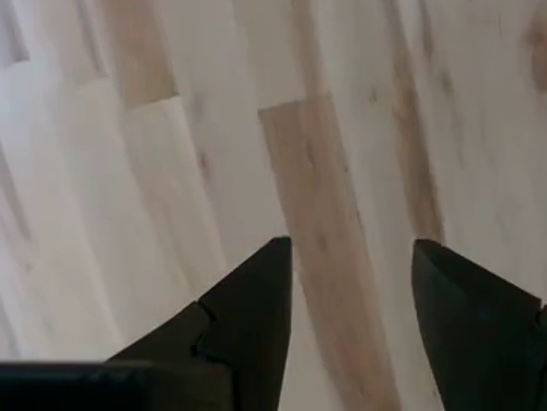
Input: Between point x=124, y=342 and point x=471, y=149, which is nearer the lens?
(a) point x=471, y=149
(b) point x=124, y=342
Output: a
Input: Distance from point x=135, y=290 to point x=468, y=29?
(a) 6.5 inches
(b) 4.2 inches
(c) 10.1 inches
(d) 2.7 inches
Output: c
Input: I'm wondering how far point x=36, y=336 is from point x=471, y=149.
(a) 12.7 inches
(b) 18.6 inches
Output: a
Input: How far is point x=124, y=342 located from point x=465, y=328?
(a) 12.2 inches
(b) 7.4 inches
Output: a
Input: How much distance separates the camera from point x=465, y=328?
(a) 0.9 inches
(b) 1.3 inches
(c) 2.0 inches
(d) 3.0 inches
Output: d
